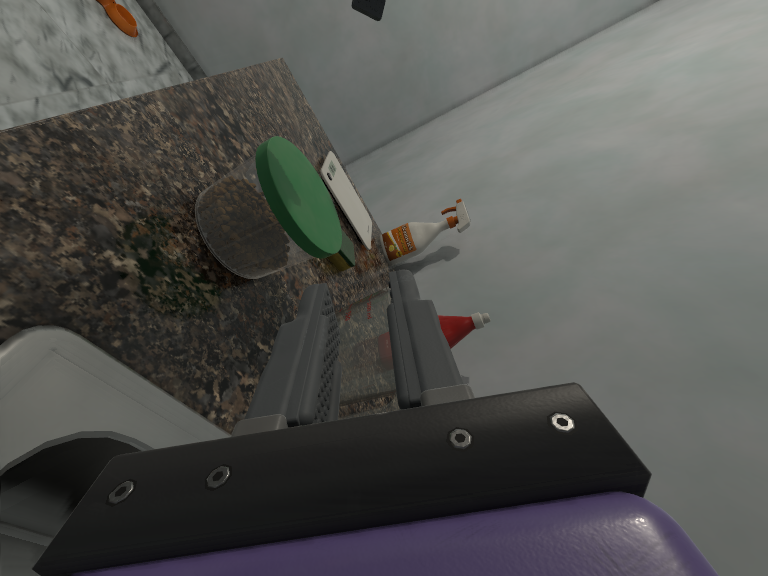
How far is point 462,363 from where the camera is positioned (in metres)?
0.685

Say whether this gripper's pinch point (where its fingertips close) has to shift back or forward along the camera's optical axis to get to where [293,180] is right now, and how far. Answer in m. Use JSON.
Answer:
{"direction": "forward", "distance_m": 0.178}

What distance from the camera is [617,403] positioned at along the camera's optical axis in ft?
1.651

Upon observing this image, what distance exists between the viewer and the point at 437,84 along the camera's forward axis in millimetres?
2061

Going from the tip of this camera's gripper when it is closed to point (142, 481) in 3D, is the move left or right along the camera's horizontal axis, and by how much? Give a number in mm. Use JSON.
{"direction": "left", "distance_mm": 34}

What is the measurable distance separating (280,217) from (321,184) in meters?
0.121

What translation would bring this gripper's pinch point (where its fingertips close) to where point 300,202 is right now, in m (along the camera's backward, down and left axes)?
(-0.174, -0.092, 0.073)

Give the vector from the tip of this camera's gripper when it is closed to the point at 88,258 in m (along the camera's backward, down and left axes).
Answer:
(-0.074, -0.027, 0.193)

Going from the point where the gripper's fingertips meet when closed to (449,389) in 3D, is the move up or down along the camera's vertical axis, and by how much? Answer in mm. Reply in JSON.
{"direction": "down", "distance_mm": 17}

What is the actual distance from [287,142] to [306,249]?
123 millimetres

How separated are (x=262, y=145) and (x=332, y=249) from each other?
0.119 meters

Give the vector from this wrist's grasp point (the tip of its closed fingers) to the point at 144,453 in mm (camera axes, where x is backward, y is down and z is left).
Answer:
(87, 26, 38)

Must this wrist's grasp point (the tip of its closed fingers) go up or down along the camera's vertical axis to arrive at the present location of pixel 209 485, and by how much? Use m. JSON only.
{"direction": "down", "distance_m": 0.027}

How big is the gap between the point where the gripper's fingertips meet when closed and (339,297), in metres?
0.440

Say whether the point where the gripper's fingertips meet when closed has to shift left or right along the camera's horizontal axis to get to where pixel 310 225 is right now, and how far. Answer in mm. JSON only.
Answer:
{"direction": "left", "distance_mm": 63}

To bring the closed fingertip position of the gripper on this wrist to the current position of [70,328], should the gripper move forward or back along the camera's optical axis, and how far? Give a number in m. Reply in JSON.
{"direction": "forward", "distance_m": 0.050}

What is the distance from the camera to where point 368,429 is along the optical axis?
6.3 centimetres

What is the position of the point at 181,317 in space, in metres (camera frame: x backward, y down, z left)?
(-0.278, 0.025, 0.170)

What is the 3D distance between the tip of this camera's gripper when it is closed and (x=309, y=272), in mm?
381

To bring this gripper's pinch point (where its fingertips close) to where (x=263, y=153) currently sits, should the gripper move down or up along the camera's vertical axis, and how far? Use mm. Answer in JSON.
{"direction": "up", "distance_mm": 130}
